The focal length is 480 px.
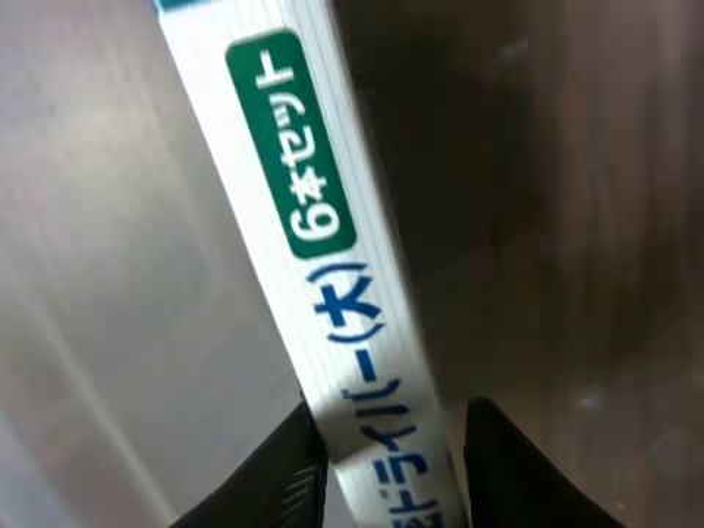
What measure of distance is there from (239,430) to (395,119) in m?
0.126

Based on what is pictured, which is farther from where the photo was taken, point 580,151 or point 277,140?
point 580,151

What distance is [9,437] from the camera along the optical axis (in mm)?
194

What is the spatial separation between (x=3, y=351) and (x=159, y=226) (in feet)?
0.259

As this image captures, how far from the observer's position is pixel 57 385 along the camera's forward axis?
183 millimetres

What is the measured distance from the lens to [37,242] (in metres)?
0.163

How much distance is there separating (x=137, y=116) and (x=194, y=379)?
91 millimetres

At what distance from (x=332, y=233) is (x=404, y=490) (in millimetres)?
50

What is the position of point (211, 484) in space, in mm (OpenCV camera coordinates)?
(-55, 88, 194)

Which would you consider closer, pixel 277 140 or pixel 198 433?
pixel 277 140

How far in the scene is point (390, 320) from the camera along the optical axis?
0.077 m

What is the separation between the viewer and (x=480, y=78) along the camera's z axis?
0.131 metres

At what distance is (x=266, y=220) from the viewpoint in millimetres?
74

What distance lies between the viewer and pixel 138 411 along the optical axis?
0.184m

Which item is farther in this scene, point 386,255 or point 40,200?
point 40,200

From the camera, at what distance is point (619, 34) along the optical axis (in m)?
0.124

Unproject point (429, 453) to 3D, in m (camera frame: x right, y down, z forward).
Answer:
(0.014, 0.034, 0.084)

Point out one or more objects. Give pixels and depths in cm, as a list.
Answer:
- box [314, 220]: 7.3 cm
